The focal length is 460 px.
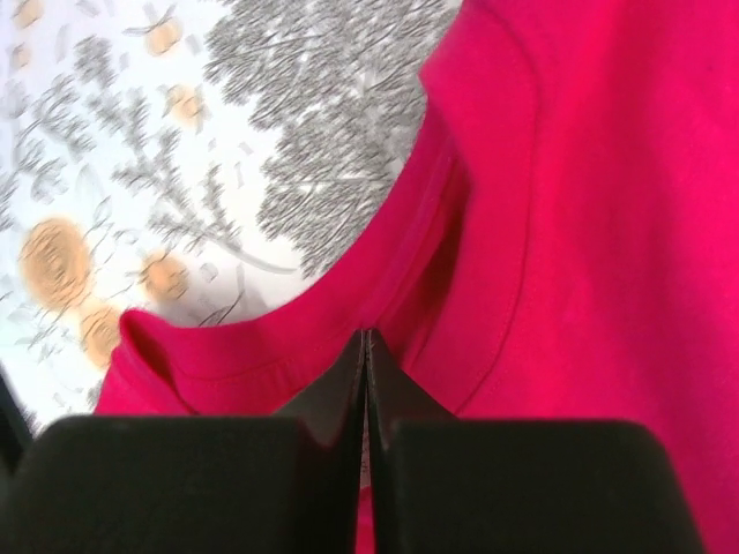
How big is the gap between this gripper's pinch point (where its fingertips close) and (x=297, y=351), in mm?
31

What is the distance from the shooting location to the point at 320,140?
0.519 ft

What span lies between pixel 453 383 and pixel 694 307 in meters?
0.078

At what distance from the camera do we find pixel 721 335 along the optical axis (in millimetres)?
136

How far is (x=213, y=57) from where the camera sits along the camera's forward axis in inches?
6.58

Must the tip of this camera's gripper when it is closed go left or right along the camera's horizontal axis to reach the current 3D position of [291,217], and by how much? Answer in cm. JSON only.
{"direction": "left", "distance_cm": 2.7}

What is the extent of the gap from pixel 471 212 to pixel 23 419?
0.713ft

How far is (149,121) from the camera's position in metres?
0.176

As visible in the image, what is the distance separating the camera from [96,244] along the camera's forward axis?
0.187 metres

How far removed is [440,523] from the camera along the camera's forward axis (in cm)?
2.9

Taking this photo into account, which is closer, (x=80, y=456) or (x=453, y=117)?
(x=80, y=456)

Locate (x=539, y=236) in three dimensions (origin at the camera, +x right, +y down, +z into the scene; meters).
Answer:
(0.054, -0.015, 0.143)

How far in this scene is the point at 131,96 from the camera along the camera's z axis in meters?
0.178

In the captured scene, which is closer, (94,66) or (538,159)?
(538,159)

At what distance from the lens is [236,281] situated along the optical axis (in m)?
0.171

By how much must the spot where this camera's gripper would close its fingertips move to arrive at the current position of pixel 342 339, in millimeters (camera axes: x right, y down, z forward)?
(-8, 1, 10)

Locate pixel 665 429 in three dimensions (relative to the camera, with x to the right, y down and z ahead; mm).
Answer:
(96, 48, 145)

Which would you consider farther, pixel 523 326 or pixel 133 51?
pixel 133 51

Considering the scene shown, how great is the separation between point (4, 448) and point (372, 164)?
21.1 centimetres

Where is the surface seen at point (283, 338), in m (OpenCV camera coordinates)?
(-0.032, 0.021, 0.168)

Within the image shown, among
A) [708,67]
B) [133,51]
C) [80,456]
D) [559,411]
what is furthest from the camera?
[133,51]

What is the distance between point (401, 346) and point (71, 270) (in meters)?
0.145

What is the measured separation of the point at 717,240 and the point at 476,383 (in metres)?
0.084

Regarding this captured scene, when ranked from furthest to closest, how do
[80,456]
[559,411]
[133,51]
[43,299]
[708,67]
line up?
[43,299] > [133,51] > [559,411] > [708,67] > [80,456]

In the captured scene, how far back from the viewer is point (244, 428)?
1.33 inches

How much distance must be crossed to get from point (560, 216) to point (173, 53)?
153mm

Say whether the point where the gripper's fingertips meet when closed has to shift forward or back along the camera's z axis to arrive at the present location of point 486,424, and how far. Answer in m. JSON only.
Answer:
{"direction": "back", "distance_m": 0.115}
